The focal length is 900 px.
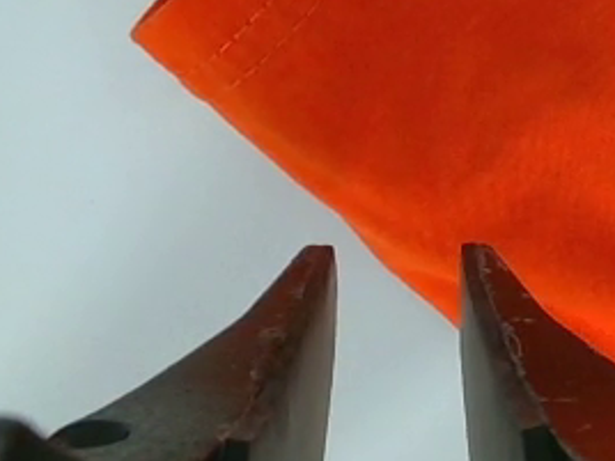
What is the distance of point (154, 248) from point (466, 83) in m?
0.084

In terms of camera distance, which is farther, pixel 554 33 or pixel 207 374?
pixel 554 33

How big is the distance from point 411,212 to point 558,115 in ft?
0.112

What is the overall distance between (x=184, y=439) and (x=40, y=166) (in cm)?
14.1

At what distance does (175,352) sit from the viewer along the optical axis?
0.222 meters

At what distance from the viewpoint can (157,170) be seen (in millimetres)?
198

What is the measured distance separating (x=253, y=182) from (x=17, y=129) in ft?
0.174

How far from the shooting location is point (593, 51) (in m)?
0.157

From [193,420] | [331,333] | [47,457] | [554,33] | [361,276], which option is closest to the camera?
[47,457]

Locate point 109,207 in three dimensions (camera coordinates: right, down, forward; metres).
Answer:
(-0.044, -0.005, 0.205)

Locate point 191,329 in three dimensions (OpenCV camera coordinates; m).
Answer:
(-0.027, 0.023, 0.217)

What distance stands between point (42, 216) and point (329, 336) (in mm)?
104

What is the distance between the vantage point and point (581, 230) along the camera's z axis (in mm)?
172

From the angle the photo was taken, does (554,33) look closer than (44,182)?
Yes

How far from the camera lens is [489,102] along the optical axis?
0.164 meters

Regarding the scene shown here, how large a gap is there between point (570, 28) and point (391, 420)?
109 mm

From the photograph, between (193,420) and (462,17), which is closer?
(193,420)

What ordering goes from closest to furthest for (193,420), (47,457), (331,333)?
(47,457) < (193,420) < (331,333)

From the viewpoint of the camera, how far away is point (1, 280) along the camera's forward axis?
22.0cm

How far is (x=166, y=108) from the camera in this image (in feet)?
0.624

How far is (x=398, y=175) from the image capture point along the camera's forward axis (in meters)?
0.172

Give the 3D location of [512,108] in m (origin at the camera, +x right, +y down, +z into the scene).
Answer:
(0.039, -0.023, 0.164)

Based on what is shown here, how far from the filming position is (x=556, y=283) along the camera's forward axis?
17.7 centimetres
